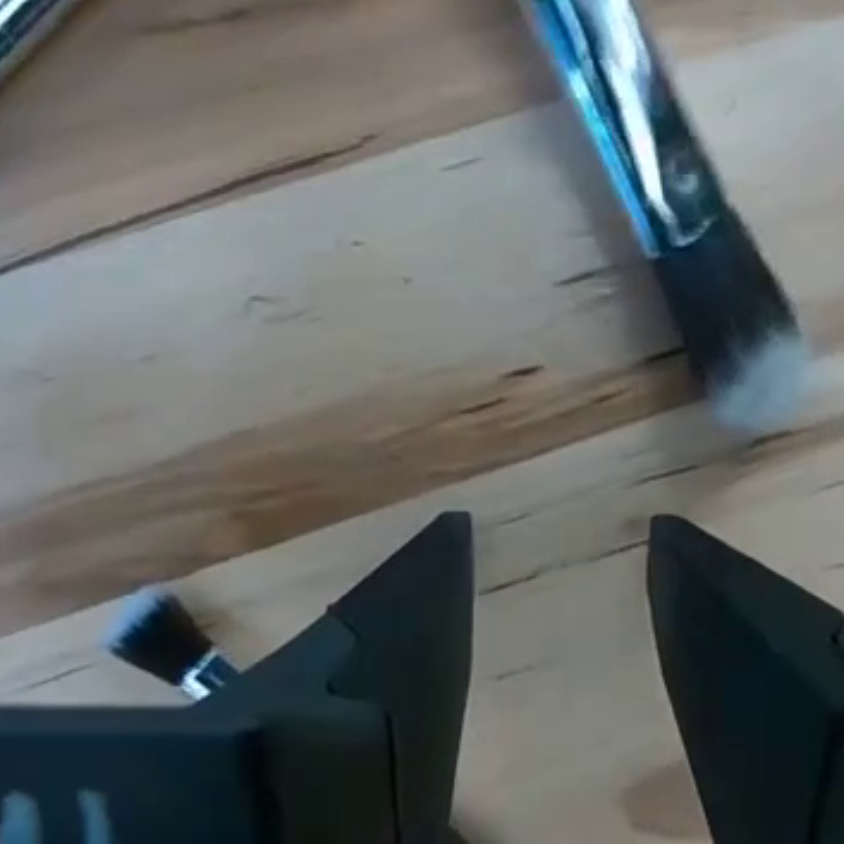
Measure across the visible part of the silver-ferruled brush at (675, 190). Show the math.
Real size ≈ 1.3 cm
Endpoints: (627, 214), (716, 172)
Size in the image = √((716 − 627)² + (214 − 172)²) = 98 px
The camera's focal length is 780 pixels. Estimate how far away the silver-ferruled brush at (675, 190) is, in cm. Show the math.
Depth = focal length × real size ÷ size in the image = 780 × 1.3 ÷ 98 = 10.3 cm
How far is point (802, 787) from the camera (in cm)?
6.5
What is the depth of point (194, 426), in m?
0.099
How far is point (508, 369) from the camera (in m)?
0.103
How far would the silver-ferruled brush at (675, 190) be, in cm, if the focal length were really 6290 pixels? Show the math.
Depth = focal length × real size ÷ size in the image = 6290 × 1.3 ÷ 98 = 83.4 cm
